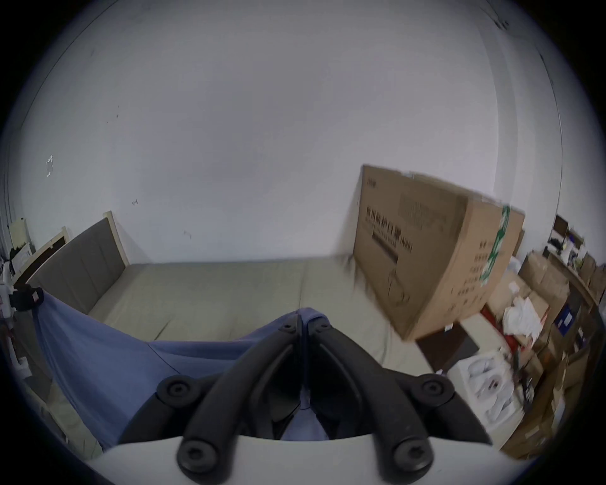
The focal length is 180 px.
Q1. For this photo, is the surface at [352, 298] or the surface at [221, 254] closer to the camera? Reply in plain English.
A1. In the comparison between the surface at [352, 298] and the surface at [221, 254], the closer to the camera is the surface at [352, 298].

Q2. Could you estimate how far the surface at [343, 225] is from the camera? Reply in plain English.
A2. The camera's distance to the surface at [343, 225] comes out to 0.942 m.

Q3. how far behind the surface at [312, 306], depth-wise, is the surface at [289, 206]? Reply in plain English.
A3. Seen from the camera, the surface at [289, 206] lies further off than the surface at [312, 306] by about 0.198 m.

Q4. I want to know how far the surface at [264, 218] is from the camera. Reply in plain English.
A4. Relative to the camera, the surface at [264, 218] sits at a depth of 0.869 m.

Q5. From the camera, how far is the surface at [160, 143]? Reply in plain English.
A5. The surface at [160, 143] has a depth from the camera of 0.608 m.

